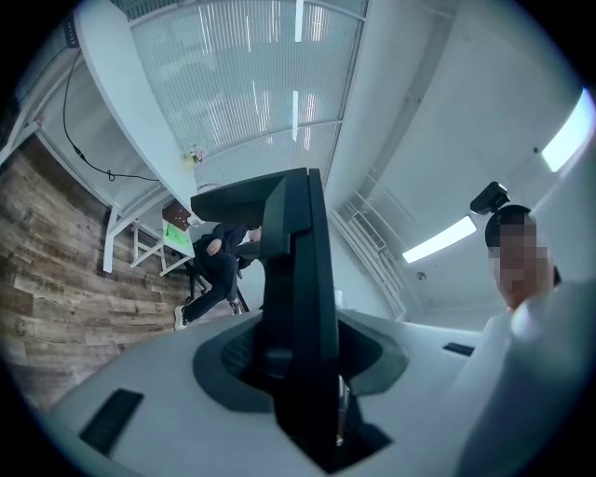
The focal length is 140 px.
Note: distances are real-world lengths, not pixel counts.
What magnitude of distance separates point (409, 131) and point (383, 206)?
1.45 metres

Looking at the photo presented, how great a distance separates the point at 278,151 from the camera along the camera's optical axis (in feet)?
4.09

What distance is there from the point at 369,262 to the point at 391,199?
1331 mm

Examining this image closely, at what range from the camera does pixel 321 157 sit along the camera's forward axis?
5.362 ft

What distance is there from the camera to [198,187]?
39.54 inches

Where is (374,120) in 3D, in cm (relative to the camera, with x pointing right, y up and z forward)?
(99.2, 154.7, 138.2)

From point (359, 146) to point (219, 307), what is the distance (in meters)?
3.15

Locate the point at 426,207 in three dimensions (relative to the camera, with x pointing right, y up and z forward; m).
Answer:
(1.995, 0.496, 1.720)

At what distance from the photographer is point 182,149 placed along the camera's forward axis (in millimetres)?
756

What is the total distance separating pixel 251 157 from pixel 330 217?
2401 mm

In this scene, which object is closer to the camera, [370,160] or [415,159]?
[415,159]

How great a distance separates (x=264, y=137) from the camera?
103.5 centimetres

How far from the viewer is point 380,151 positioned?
2.06m

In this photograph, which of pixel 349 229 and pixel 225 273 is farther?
pixel 349 229

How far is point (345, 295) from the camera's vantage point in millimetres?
2900

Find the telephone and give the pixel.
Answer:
(296, 299)

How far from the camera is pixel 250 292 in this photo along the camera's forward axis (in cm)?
281.7

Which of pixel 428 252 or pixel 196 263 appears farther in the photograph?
pixel 428 252
